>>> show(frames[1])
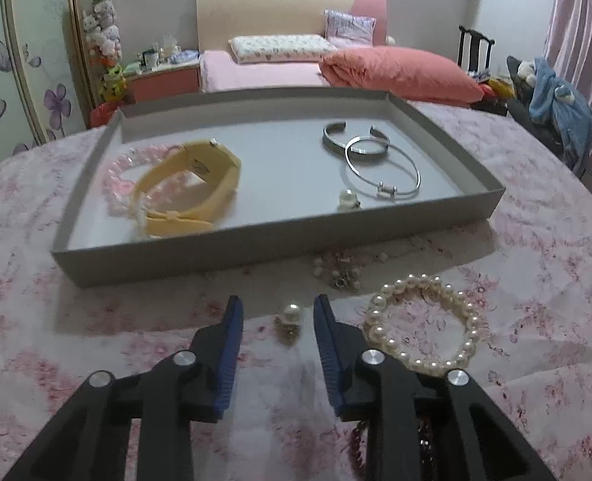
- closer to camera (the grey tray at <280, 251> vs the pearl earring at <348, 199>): the grey tray
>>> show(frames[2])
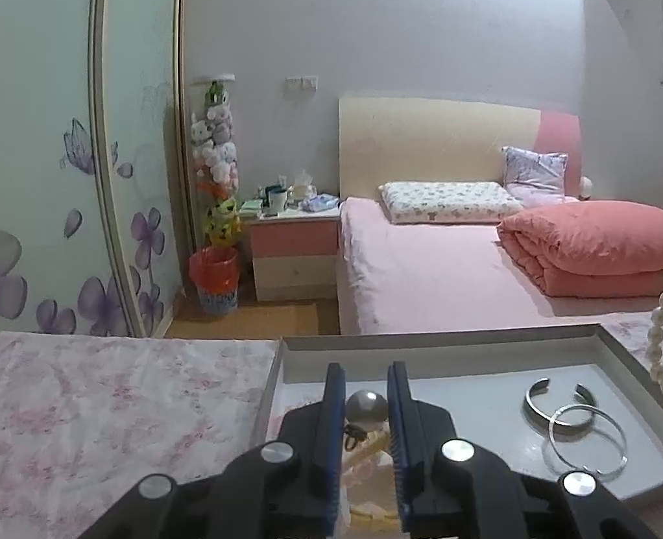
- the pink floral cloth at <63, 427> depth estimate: 27.4 centimeters
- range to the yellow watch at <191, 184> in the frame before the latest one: 20.6 centimeters
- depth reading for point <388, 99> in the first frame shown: 31.8 centimeters
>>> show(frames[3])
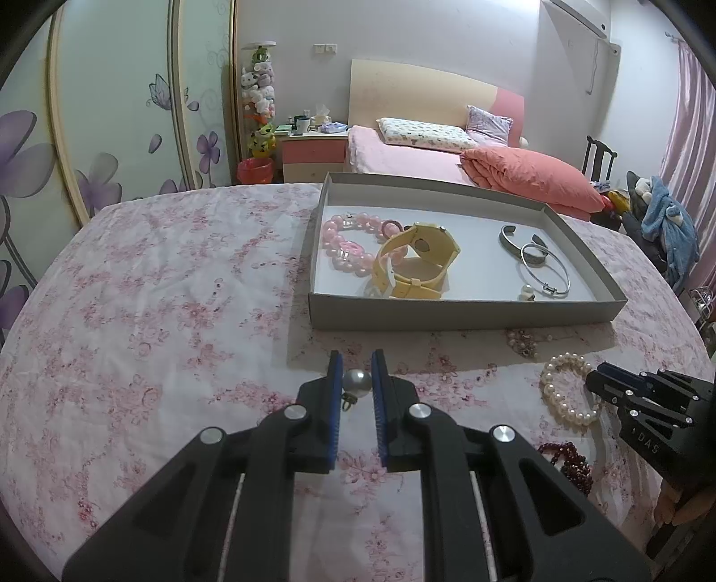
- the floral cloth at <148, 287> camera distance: 20.1 centimeters
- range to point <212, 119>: 130.4 centimeters
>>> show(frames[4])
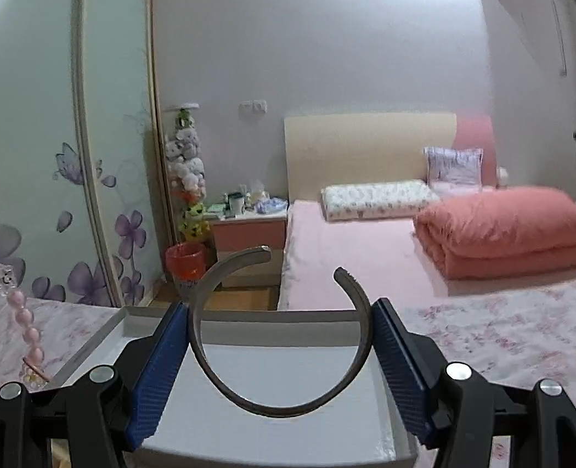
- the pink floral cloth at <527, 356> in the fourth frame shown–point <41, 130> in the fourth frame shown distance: 159.2 centimeters
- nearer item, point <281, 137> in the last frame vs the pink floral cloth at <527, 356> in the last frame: the pink floral cloth at <527, 356> in the last frame
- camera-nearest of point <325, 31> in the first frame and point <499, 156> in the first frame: point <499, 156> in the first frame
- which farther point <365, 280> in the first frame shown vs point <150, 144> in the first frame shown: point <150, 144> in the first frame shown
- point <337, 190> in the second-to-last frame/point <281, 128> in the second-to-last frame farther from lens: point <281, 128> in the second-to-last frame
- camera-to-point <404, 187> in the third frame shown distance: 31.7 centimeters
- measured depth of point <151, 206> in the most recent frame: 206.8 centimeters
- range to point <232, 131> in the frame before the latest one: 165.8 centimeters
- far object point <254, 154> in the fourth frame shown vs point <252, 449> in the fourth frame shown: point <254, 154> in the fourth frame shown
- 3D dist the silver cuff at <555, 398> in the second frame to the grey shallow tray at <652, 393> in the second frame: 9.3 centimeters
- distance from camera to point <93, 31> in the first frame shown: 107.4 centimeters
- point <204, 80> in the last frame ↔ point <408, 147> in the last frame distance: 141.8 centimeters
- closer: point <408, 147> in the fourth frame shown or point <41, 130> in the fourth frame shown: point <41, 130> in the fourth frame shown
